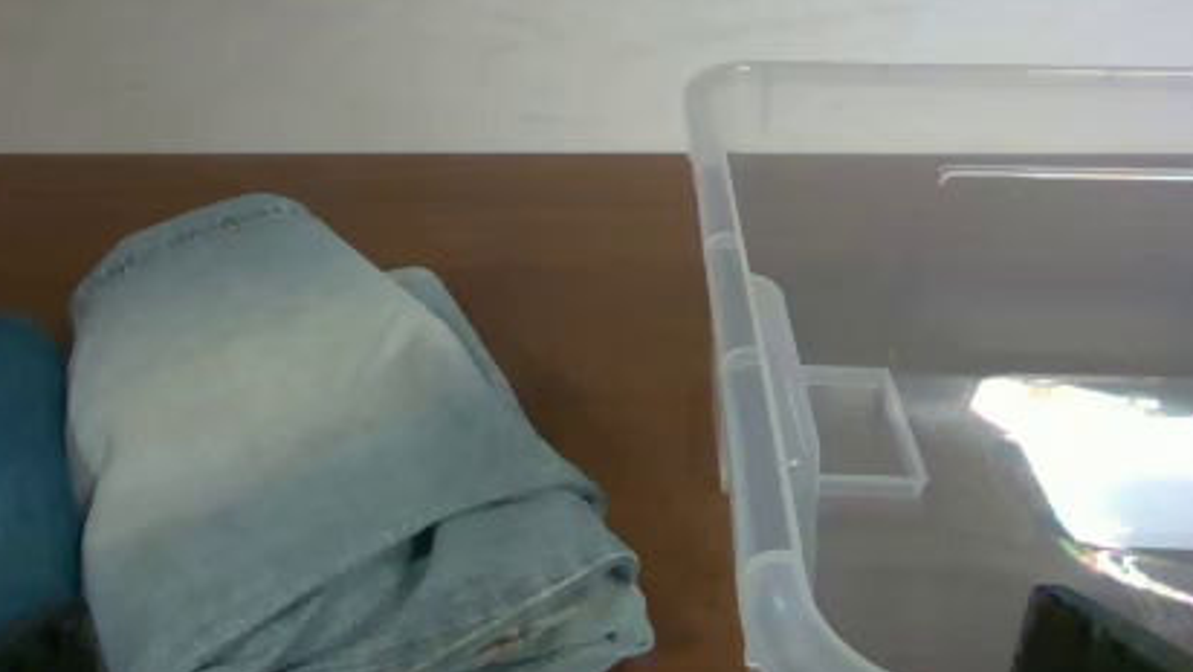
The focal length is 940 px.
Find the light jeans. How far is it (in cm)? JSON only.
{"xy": [363, 569], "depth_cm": 26.0}
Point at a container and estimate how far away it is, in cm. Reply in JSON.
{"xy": [1101, 291], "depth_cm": 37.8}
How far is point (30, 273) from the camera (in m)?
0.498
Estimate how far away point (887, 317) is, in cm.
39.1
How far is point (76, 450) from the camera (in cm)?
31.8
